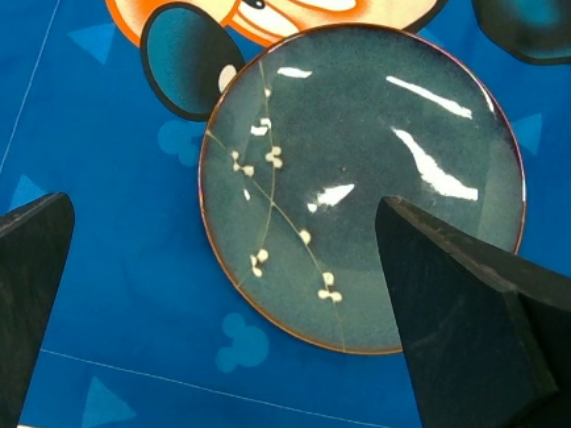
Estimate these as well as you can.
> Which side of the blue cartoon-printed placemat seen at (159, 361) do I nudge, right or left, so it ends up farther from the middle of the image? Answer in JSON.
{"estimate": "right"}
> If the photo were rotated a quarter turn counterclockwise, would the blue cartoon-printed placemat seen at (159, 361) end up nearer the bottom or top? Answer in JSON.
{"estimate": "bottom"}
